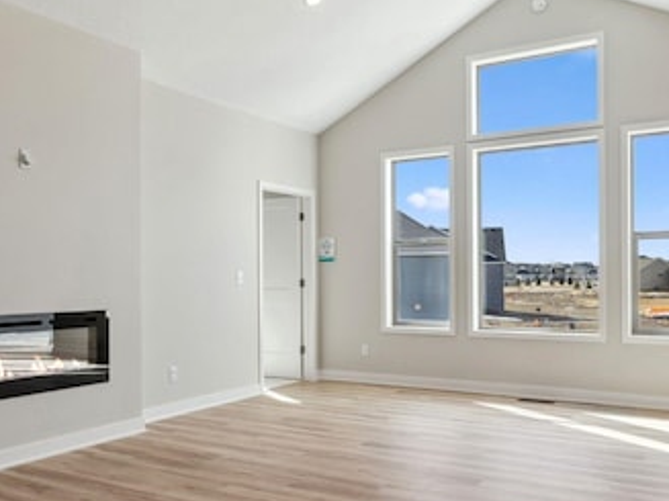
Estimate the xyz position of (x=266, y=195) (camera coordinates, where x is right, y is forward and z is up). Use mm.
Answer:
(-776, 7723, 629)

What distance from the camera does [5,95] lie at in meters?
4.21

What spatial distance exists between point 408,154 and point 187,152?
2456mm

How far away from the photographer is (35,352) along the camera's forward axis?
171 inches

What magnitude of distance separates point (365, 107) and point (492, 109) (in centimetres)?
141

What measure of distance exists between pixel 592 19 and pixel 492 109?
46.9 inches

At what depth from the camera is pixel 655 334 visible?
598 cm

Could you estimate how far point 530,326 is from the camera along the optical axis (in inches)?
261

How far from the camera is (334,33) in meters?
5.99

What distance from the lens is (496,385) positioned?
21.7 ft

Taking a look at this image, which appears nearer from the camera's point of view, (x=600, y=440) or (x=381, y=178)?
(x=600, y=440)

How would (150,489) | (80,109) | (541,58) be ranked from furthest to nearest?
1. (541,58)
2. (80,109)
3. (150,489)

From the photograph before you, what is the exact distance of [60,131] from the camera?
4.55 metres

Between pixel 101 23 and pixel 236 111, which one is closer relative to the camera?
pixel 101 23

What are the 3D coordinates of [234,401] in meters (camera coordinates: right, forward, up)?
(-0.94, 6.27, -1.43)

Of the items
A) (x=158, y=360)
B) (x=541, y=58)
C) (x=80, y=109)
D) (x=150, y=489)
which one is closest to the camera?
(x=150, y=489)

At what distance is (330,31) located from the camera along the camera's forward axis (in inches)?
233

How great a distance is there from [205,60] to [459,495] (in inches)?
154

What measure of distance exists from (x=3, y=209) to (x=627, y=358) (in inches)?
204

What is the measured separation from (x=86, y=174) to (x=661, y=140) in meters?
4.86

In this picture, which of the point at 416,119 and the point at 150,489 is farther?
the point at 416,119

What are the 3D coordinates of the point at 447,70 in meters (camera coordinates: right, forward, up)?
(1.15, 7.01, 1.85)

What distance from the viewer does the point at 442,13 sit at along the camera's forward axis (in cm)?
646
